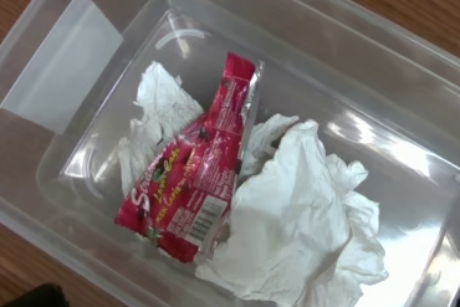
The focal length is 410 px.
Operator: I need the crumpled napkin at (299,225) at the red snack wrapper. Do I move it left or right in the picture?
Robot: left
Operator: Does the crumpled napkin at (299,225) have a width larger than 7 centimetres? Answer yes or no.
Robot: Yes.
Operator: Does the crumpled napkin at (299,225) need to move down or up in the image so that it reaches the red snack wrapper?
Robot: up
